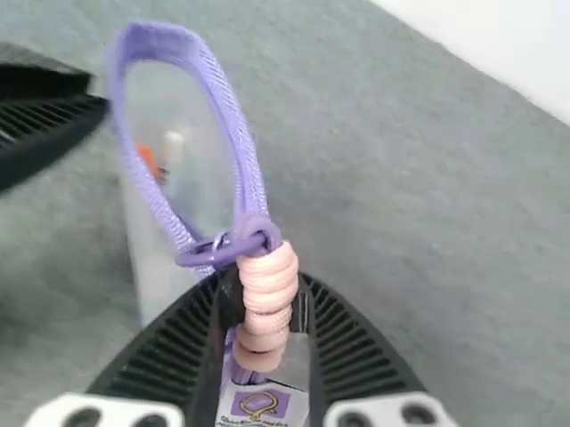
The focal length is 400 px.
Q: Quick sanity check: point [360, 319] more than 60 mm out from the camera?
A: yes
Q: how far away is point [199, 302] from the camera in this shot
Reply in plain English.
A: In camera coordinates, point [199, 302] has a depth of 111 mm.
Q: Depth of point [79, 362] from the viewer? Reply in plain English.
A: The range from the camera to point [79, 362] is 282 mm.
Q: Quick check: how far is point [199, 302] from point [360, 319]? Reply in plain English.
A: The segment joining point [199, 302] and point [360, 319] has a length of 44 mm.
